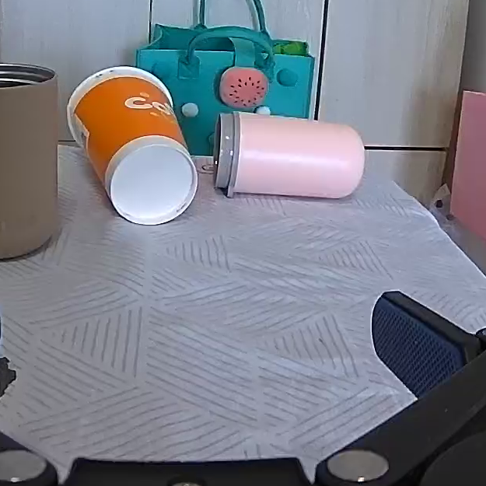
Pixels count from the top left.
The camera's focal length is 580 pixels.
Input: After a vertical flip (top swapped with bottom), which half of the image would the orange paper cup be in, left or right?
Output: left
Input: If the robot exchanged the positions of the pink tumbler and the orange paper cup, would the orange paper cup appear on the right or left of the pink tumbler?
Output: right
